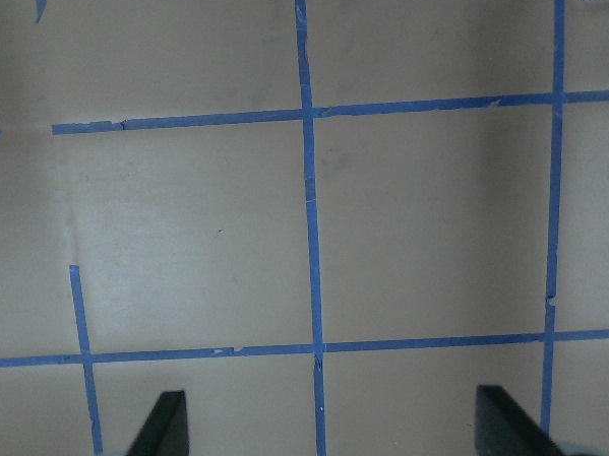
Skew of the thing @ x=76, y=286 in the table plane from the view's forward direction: 1°
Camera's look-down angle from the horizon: 80°
